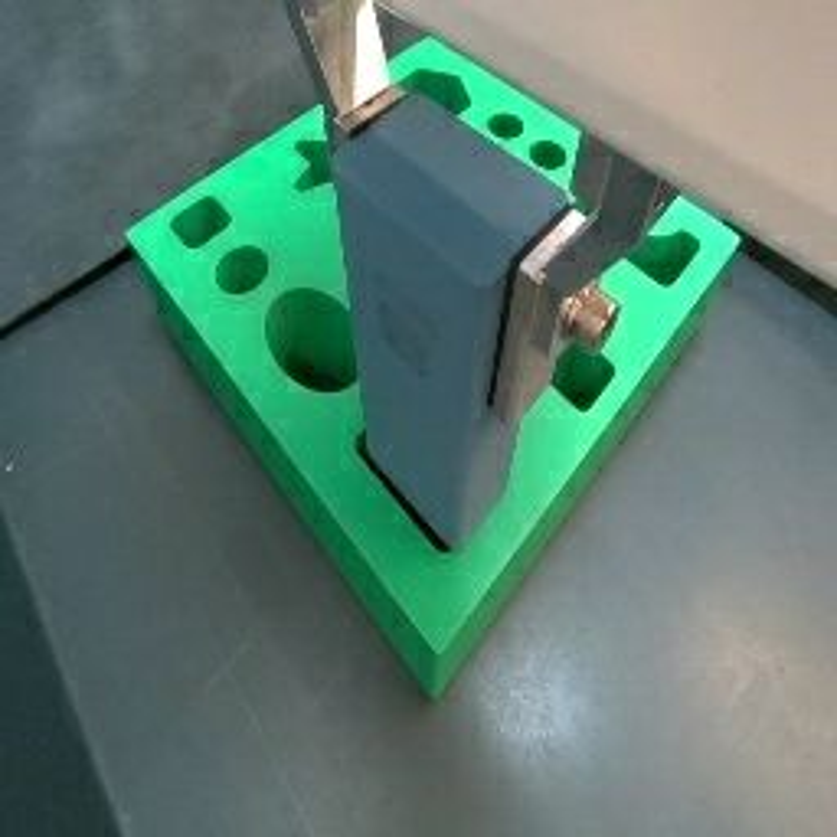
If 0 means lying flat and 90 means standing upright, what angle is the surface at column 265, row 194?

1 degree.

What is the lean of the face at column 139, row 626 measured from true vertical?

90 degrees.

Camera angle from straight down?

36 degrees.

